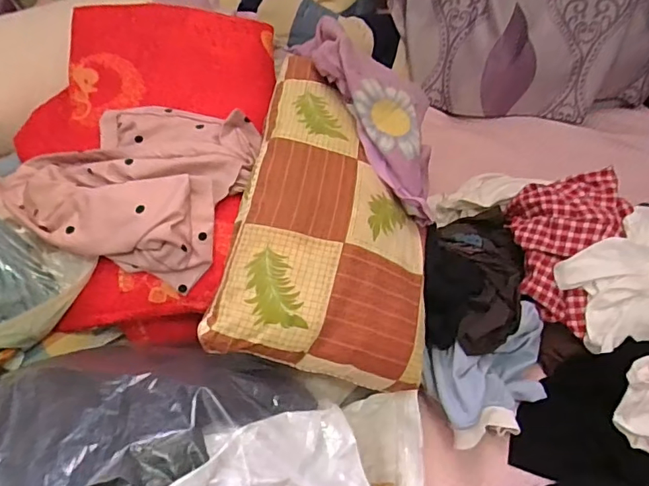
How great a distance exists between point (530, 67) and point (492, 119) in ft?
0.47

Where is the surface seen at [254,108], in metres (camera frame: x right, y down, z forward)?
(-0.132, -0.252, 0.941)

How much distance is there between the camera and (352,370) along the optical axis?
2.317 feet

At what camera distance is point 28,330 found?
750 millimetres

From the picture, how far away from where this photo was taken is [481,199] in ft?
3.45

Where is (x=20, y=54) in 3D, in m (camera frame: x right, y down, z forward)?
(-0.665, -0.412, 1.097)

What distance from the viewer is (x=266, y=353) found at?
0.68 m

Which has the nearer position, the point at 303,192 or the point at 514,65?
the point at 303,192

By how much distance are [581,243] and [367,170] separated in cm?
39.7

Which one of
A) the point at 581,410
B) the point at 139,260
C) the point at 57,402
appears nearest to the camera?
the point at 57,402

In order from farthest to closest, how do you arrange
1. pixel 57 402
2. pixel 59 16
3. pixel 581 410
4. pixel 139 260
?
pixel 59 16
pixel 581 410
pixel 139 260
pixel 57 402

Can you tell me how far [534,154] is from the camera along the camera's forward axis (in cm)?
117.6

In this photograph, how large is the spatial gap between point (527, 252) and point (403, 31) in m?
0.68

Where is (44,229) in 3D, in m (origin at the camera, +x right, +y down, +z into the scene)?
(-0.419, -0.020, 0.751)

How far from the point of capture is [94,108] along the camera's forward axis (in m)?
0.92

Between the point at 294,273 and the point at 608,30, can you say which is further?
the point at 608,30

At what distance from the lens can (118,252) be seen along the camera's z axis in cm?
73.3

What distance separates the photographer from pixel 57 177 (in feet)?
2.70

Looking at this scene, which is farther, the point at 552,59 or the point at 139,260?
the point at 552,59

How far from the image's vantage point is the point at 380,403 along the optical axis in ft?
2.55

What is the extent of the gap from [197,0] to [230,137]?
491 mm

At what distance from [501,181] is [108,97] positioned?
2.646ft

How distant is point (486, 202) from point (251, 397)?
2.128ft
